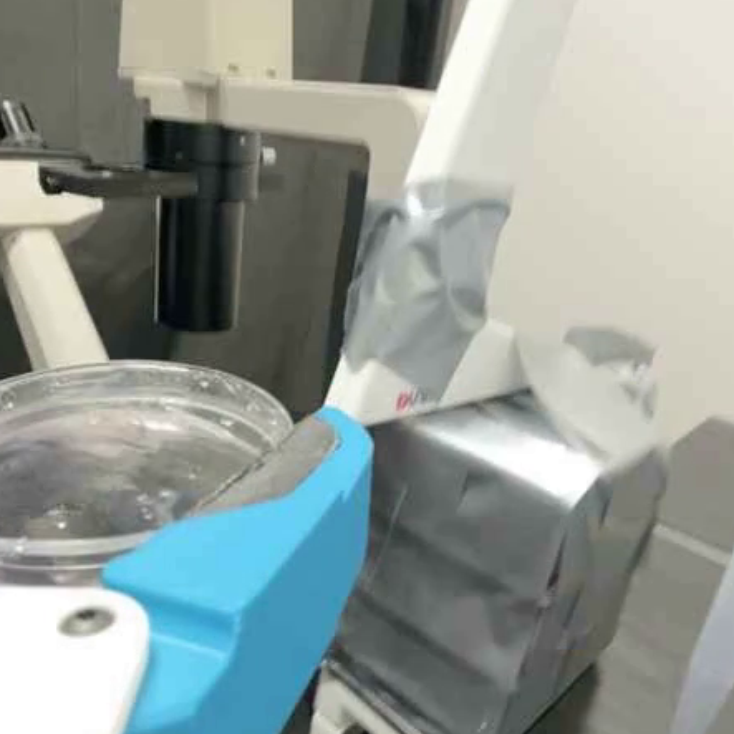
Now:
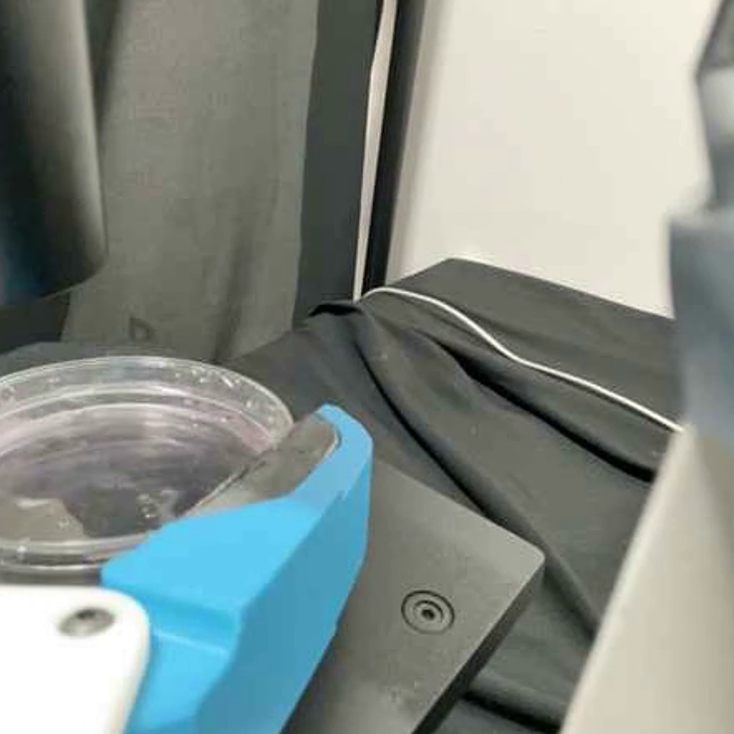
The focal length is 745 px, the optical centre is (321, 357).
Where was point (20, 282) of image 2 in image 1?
[211, 322]
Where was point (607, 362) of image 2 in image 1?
hidden
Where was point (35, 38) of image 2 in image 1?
[225, 253]
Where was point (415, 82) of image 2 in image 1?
hidden
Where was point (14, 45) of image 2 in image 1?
[220, 255]
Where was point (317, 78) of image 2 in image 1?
[343, 248]
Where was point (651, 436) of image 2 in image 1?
hidden
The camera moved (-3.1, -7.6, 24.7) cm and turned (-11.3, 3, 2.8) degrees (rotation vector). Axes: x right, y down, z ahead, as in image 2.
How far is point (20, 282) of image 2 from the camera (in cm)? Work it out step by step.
Same point in image 1: (211, 322)
Lens distortion: small
With the camera's turn undone = (211, 322) rotated by (11.3, -3, -2.8) degrees = (162, 177)
Disparity in x = 162 - 20 = 142 px
Pixels from centre = 162 - 321 = -159 px
Depth = (focal length × move right - pixels from centre × move ahead) / disparity = (745 × (-3.1) - (-159) × 24.7) / 142 = (-2309.5 - (-3927.3)) / 142 = 1617.8 / 142 = 11.4 cm
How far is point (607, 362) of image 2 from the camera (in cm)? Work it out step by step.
Same point in image 1: hidden, so can't triangulate
Depth by eye ≈ 60.6 cm
